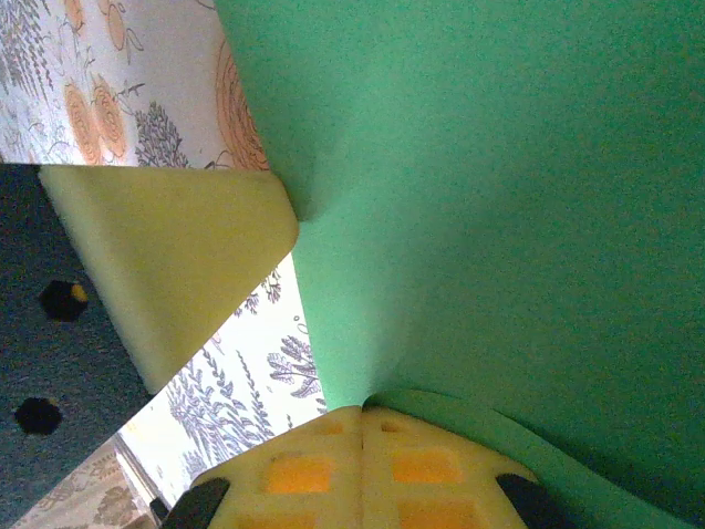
Distance from camera: which is greater, the point at (271, 187) or the point at (174, 259)?
The point at (271, 187) is further away.

Taking depth into account, what's the distance between the point at (271, 187) and the point at (278, 30)? In centimetres, please.
~2.8 cm

Let me know the depth of the point at (398, 302). In centimetres, please.
The point at (398, 302) sits about 7.9 cm away.

Range to the point at (414, 306)? In centimetres, please.
Looks like 7.6 cm.

Please report the distance between the lens and the point at (624, 84). In centimetres, please.
Around 4.3 cm.

How far off is the point at (294, 466) from whoever took this picture? In centimetres, please.
Close to 7.0 cm.

the camera and the point at (278, 30) more than 3.3 cm apart?
yes

